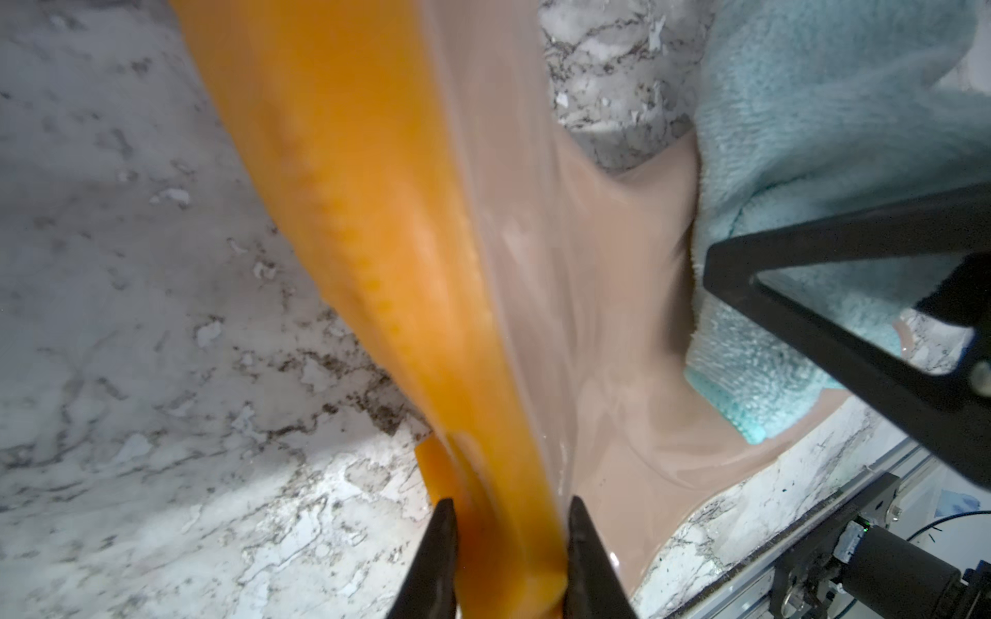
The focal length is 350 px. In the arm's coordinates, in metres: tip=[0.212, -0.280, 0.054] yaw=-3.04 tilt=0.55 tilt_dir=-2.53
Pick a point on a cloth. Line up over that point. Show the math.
Cloth: pixel (834, 130)
Going straight down, the gripper lands at: (500, 512)
Error right in the image: about 0.105 m
Error up in the image: about 0.099 m
Image right, in the arm's axes = (cos(yaw), sin(yaw)) = (cos(-3.04), sin(-3.04)) = (-0.995, -0.101)
Image up, in the arm's axes = (-sin(yaw), cos(yaw)) = (0.101, -0.995)
Move = error right * image right + error up * image up = 0.105 * (-0.995, -0.101) + 0.099 * (0.101, -0.995) = (-0.094, -0.109) m
Target = tip + move = (0.212, -0.280) + (-0.094, -0.109) = (0.118, -0.389) m
Length of the move = sqrt((-0.094)^2 + (-0.109)^2) = 0.144 m
Already lined up (within 0.02 m)? 0.144 >= 0.02, so no
